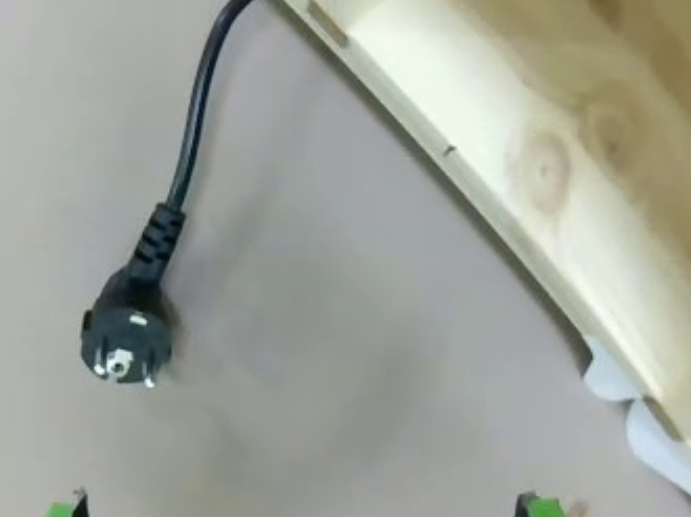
<question>Taking depth into account, what's the distance between the surface at (593,122) and the surface at (507,218) (cm)? Number only.</question>
<answer>4.6</answer>
<question>Is the surface at (216,158) more than 50 centimetres from where the picture was taken?</question>
<answer>No.</answer>
<question>Q: distance between the surface at (61,291) and the surface at (549,212) (cm)? Number only.</question>
<answer>19.7</answer>
<question>Based on this photo, what's the distance between the surface at (459,130) and the surface at (216,158) (cm)? Number only.</question>
<answer>11.0</answer>
